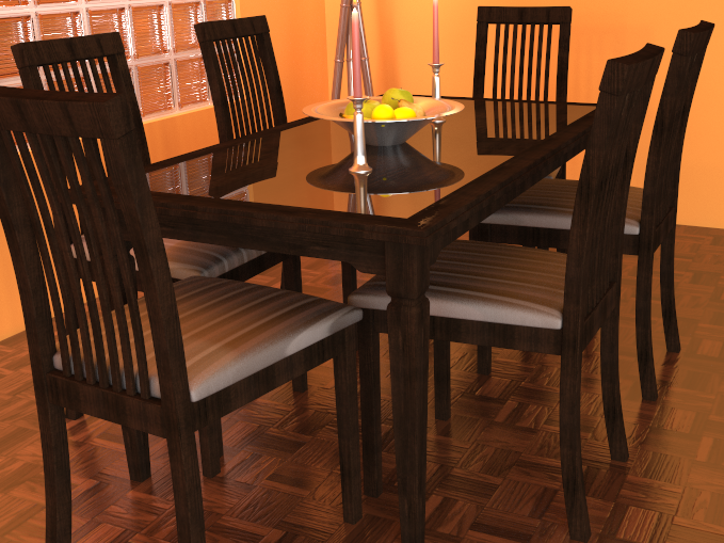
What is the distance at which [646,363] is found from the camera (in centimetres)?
205

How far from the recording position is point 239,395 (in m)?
1.39

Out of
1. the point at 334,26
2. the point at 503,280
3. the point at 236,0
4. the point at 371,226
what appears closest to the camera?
the point at 371,226

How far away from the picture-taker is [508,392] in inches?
84.2

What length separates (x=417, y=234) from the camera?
1349 mm

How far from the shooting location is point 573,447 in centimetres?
155

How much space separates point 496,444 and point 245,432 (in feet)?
1.72

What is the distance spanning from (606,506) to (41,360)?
99 centimetres

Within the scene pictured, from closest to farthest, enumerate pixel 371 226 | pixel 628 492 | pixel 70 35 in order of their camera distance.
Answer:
pixel 371 226 < pixel 628 492 < pixel 70 35

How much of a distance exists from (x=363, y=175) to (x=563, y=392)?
20.4 inches

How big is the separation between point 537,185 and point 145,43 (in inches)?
53.6

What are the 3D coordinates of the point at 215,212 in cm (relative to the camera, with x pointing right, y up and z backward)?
(-23, 9, -151)

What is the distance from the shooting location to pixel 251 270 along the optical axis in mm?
1942

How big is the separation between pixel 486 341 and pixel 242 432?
26.6 inches

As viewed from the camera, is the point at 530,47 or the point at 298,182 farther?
the point at 530,47

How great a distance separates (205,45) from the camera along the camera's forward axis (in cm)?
237

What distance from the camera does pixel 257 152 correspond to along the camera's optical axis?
1.92 metres

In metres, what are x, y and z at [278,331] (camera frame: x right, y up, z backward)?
(-0.13, -0.09, -1.44)

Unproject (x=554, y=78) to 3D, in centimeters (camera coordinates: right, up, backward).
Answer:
(71, 71, -343)

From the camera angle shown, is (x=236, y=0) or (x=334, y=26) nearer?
(x=236, y=0)

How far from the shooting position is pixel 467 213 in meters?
1.47

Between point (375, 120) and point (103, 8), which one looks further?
point (103, 8)

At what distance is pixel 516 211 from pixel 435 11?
1.63ft
